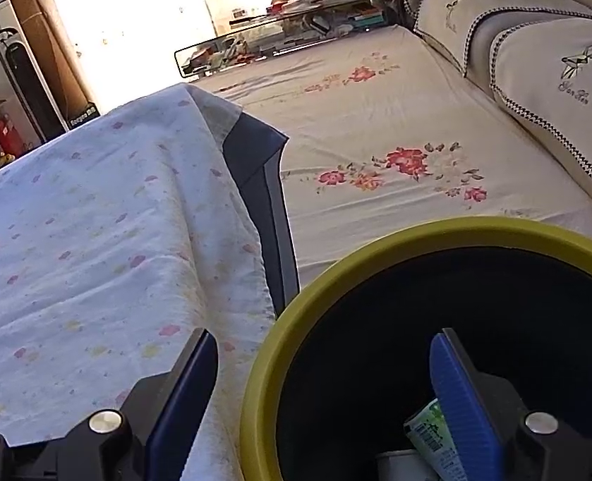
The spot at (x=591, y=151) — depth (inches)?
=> Maybe 28.5 inches.
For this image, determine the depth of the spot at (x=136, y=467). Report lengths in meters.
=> Maybe 0.069 meters.
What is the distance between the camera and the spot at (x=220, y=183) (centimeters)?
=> 33.3 centimeters from the camera.
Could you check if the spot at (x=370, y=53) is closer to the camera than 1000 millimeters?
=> nope
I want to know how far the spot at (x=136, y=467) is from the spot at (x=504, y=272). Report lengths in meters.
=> Close to 0.243 meters.
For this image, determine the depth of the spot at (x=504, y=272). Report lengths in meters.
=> 0.249 meters or so.
